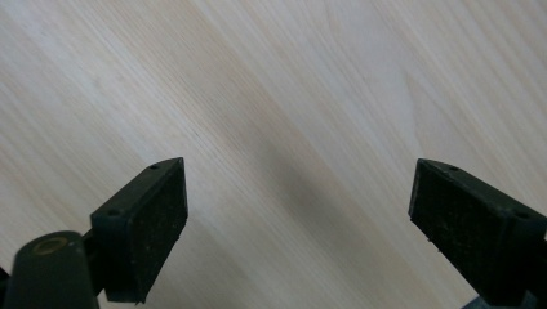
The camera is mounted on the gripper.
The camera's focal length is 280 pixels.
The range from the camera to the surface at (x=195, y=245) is 170 mm.
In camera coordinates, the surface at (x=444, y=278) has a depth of 180 mm.
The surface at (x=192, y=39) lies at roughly 156 mm from the camera.
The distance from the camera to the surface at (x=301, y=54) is 159 mm.
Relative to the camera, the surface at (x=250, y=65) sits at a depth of 159 mm.
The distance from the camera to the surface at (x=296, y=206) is 170 mm.
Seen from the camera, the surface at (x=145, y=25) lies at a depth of 154 mm.
